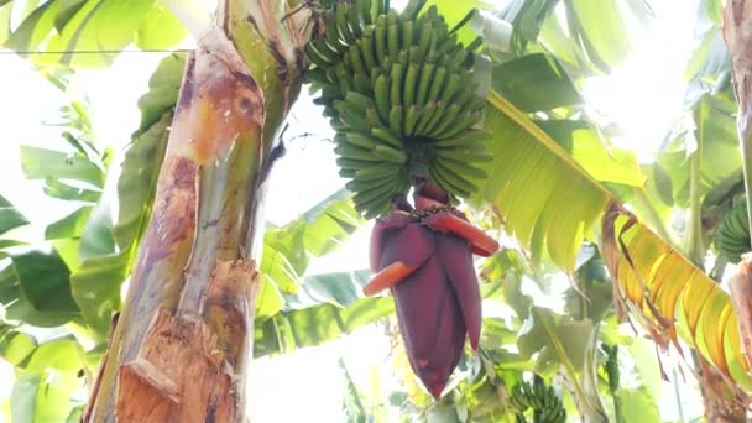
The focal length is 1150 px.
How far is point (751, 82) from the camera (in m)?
1.947
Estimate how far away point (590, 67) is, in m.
2.632
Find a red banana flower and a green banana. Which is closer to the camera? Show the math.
Red banana flower: at (431, 281), depth ~ 165.8 cm
Green banana: at (392, 35), depth ~ 189.1 cm
Depths: 165.8 < 189.1
Closer: red banana flower
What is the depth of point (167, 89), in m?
2.179
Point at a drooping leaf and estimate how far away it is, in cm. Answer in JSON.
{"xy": [622, 243], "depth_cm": 216.8}
